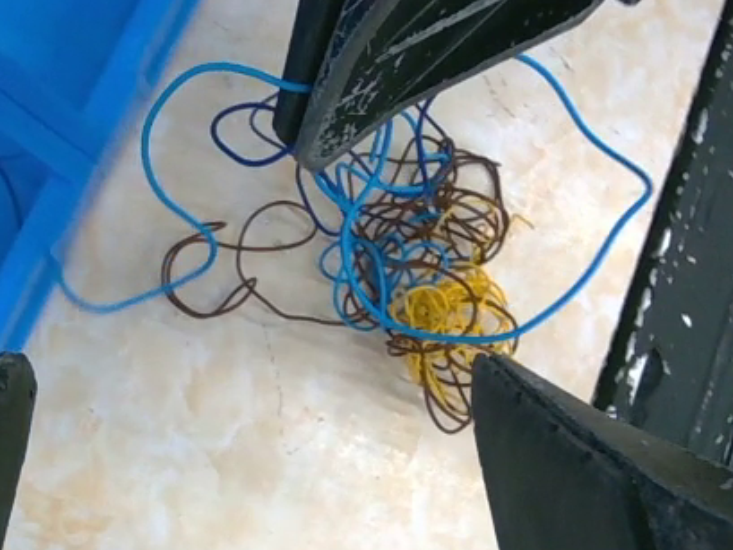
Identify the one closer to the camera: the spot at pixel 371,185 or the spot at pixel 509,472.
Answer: spot at pixel 509,472
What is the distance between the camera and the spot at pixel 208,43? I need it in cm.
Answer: 37
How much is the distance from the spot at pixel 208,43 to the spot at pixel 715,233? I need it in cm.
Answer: 27
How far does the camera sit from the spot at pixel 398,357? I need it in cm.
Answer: 37
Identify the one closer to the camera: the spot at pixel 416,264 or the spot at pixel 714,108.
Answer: spot at pixel 416,264
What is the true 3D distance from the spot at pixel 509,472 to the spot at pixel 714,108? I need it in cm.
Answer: 34
